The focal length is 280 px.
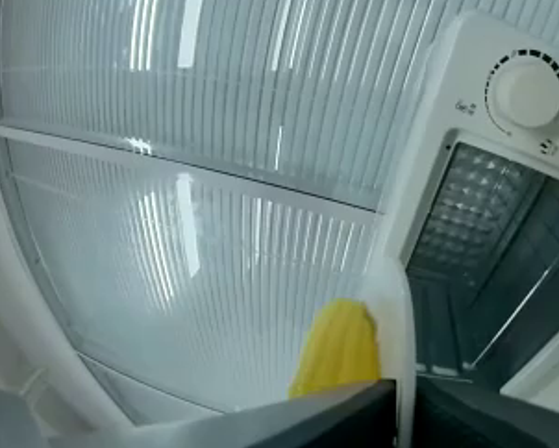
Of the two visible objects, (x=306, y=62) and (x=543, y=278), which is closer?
(x=543, y=278)

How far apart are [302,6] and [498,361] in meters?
0.598

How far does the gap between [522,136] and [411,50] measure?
30.4cm

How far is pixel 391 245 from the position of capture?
0.613 feet

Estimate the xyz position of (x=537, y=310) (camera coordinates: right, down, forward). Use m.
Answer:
(0.305, 0.109, 0.232)

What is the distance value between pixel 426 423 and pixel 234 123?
507mm

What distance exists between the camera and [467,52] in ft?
0.366

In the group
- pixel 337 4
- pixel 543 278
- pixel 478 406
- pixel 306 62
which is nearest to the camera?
pixel 478 406

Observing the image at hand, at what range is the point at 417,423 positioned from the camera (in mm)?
80

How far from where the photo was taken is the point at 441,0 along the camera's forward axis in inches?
11.42

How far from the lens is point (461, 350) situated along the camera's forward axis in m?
0.325

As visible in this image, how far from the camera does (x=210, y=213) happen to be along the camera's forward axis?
23.90 inches

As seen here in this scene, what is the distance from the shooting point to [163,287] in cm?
79.2

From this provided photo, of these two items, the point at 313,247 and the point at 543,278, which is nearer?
the point at 543,278

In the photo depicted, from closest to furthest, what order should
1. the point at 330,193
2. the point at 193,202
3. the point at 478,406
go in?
the point at 478,406 < the point at 330,193 < the point at 193,202

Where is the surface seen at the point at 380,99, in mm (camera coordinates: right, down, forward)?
(140, -195, 392)

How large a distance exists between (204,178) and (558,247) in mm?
584

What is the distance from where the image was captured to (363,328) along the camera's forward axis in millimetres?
131

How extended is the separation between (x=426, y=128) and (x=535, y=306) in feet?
0.964

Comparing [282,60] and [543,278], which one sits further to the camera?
[282,60]

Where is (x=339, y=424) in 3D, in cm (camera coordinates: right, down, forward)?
(1.2, 5.4, 6.5)

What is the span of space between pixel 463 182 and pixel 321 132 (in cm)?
24.2

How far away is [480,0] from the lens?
265 mm
